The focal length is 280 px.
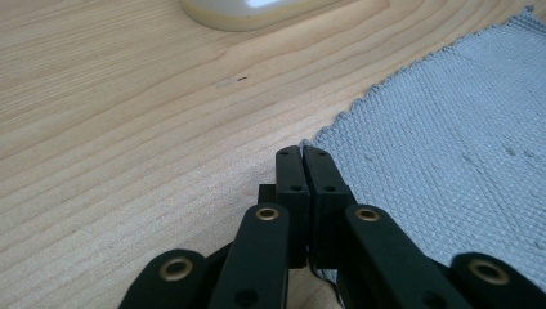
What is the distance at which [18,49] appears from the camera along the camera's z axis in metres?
0.138

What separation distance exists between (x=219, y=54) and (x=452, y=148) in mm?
128

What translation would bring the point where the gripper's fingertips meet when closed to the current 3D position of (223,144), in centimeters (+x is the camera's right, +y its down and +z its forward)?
(-3.1, -1.2, 0.9)

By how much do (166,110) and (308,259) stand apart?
0.091m

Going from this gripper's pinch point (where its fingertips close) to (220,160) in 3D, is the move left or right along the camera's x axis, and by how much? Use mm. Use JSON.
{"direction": "left", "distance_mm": 32}

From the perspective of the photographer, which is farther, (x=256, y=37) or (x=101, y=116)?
(x=256, y=37)

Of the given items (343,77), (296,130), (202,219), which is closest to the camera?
(202,219)

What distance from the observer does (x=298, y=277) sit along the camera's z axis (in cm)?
9.6

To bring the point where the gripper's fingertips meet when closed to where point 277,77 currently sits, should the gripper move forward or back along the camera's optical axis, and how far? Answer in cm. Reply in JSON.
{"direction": "forward", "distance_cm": 3.3}

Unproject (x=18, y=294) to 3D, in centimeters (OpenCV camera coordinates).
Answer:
(-7.9, 4.3, 8.6)

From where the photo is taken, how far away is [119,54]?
0.471ft

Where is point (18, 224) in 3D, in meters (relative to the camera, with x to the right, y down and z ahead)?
(-0.089, 0.024, 0.097)

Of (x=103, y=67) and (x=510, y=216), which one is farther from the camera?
(x=103, y=67)

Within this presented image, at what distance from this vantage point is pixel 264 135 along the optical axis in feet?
0.416

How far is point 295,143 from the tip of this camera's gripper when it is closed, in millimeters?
18

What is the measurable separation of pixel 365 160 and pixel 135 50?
128 millimetres

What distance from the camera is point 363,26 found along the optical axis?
17.9cm

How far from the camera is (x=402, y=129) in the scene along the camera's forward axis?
0.137m

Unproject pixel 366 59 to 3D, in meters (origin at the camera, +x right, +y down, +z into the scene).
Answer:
(0.054, -0.055, 0.162)

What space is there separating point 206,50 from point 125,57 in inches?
1.62

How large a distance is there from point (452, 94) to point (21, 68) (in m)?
0.220

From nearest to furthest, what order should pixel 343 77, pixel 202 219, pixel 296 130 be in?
pixel 202 219
pixel 296 130
pixel 343 77

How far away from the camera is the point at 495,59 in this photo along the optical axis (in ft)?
0.568

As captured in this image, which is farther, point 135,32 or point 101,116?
point 135,32

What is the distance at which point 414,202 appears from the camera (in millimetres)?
116

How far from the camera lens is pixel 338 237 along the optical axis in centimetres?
7.4

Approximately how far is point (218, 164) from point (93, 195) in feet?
0.157
